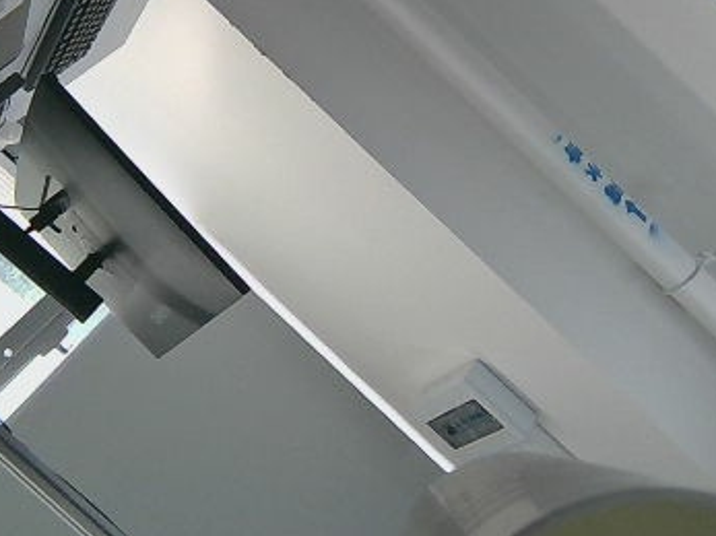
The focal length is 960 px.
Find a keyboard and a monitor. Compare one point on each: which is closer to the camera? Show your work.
Keyboard: pixel (81, 9), depth ≈ 134.6 cm
Monitor: pixel (164, 281), depth ≈ 113.9 cm
Compare the depths: 113.9 < 134.6
Closer: monitor
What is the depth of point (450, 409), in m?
2.726
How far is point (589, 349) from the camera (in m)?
2.457
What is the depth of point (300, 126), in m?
2.481
